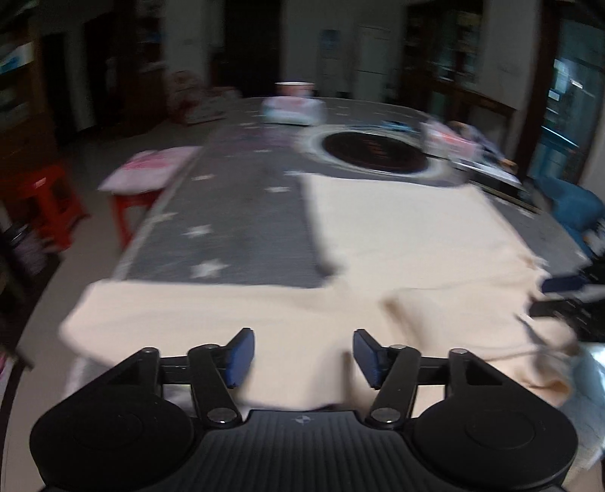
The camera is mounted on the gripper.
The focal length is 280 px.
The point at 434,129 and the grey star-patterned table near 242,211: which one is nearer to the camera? The grey star-patterned table near 242,211.
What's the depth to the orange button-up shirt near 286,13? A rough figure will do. Not in view.
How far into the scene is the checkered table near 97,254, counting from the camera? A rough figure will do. Not visible.
